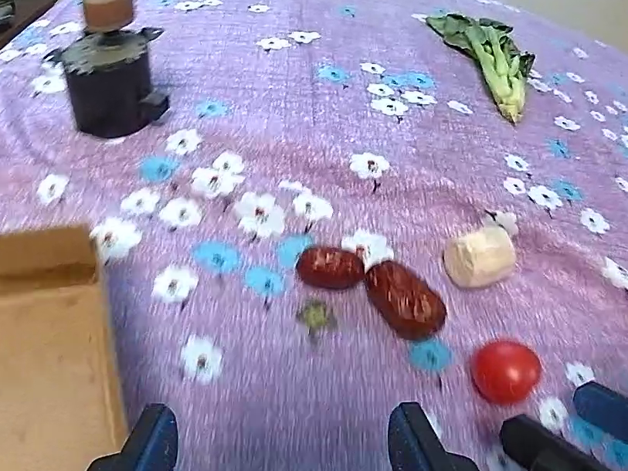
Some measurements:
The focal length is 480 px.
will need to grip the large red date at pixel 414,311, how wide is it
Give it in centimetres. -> Around 2.5cm, I'd say.
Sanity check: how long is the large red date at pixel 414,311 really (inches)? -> around 1.7in
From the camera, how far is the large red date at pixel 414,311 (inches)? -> Maybe 8.1in.
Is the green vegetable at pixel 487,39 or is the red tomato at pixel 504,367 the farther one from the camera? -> The green vegetable is the farther one.
